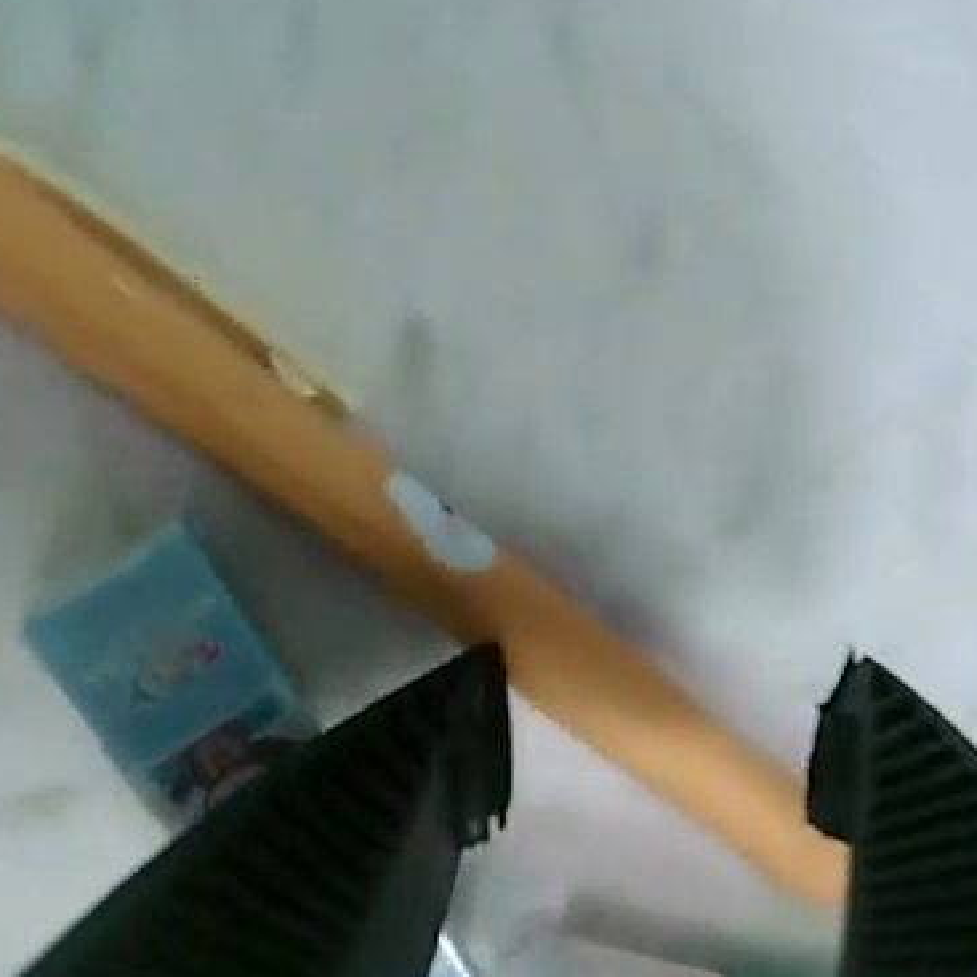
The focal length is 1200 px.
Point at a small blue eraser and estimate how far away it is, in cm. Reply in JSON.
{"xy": [147, 645], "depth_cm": 13.3}
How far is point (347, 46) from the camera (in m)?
0.142
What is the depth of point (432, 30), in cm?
14.4
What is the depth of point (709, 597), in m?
0.167
